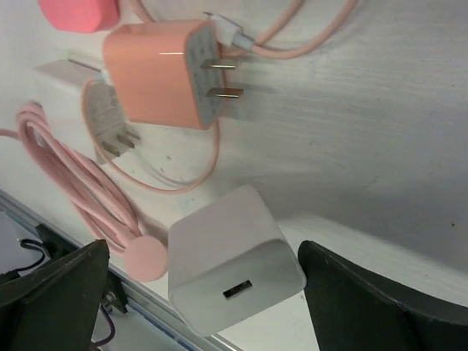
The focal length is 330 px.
For the pink square adapter located at <166, 68> to get to the pink charger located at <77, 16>, it must be dragged across the image to the left.
The pink square adapter located at <166, 68> is the target; the vertical direction the pink disc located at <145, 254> needs to travel in the image is up.
Increasing the gripper's distance from the pink disc requires a lateral move to the right.
Given the location of the pink charger located at <77, 16>, the move that brings the white adapter located at <234, 267> there in camera terms is 80 mm to the left, 126 mm up and 51 mm forward.
Pushing the white adapter located at <234, 267> to the pink disc moves it, in depth from the camera, farther
